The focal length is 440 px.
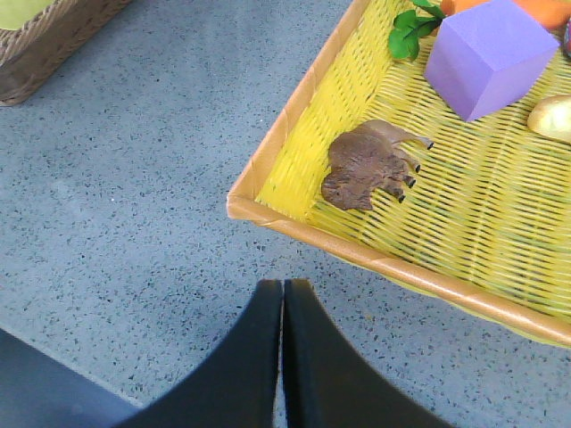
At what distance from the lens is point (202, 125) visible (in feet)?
1.173

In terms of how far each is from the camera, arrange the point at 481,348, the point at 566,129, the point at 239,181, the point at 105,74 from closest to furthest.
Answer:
the point at 239,181 < the point at 481,348 < the point at 566,129 < the point at 105,74

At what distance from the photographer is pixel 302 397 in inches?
2.57

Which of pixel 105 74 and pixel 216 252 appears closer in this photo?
pixel 216 252

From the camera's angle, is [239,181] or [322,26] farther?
[322,26]

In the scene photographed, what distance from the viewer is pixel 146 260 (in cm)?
29.5

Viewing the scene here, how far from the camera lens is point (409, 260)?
279mm

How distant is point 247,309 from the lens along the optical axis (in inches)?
3.71

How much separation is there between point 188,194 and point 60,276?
0.327 feet

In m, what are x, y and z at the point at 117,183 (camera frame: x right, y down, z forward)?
(-0.123, -0.015, 0.329)

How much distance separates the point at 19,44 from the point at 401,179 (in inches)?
12.28

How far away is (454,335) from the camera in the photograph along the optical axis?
265 millimetres

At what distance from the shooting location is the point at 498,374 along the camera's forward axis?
25.4 centimetres

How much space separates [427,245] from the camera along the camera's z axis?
0.933 ft

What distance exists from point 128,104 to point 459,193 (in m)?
0.270

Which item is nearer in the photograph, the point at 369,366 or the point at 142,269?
the point at 369,366

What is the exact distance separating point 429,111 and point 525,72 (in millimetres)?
70

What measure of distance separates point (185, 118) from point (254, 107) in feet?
0.190

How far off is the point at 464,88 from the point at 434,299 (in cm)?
16.2

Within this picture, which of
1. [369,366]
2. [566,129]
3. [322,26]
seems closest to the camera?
[369,366]

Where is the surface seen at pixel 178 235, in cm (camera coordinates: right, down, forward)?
(-7.2, 2.2, 30.5)

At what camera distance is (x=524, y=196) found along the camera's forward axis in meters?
0.306

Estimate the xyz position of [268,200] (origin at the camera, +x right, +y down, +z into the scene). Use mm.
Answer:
(-8, -2, 251)
